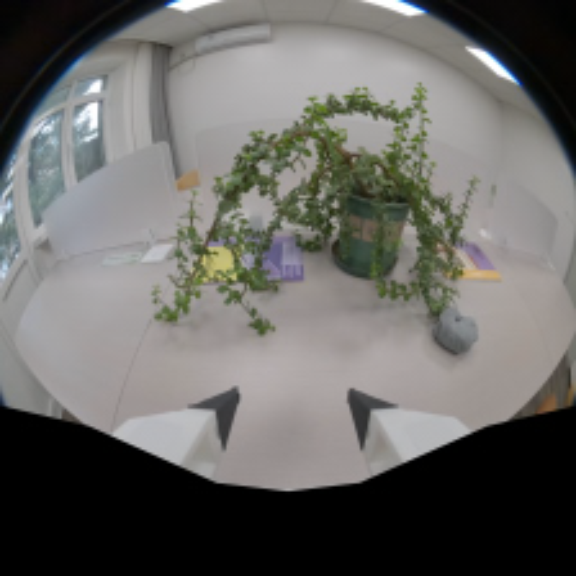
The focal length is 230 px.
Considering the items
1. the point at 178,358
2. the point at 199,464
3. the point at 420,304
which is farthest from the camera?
the point at 420,304

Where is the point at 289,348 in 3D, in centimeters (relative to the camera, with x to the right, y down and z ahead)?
(0.2, 9.1, 33.8)

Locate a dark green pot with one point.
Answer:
(371, 235)

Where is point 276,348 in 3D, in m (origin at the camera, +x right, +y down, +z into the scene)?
(-0.018, 0.091, 0.339)

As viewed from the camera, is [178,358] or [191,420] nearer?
[191,420]

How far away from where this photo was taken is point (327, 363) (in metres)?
0.32

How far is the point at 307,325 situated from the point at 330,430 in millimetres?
179

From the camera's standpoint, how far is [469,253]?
20.70 inches

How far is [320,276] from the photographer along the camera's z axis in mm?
465

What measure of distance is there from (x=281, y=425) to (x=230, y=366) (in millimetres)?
119

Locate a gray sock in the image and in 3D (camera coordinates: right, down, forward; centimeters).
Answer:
[453,333], at (27.1, 7.1, 28.8)

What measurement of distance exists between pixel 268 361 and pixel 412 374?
22.2 cm

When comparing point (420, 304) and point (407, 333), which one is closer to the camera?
point (407, 333)

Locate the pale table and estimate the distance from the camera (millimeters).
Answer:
(297,353), 332 millimeters

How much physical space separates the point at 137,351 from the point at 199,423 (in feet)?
1.14

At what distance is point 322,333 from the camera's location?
1.175 ft

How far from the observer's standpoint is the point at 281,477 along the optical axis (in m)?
0.19

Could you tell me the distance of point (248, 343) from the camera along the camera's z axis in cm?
34.9

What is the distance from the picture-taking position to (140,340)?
0.35m

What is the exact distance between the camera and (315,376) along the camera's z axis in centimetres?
30.1
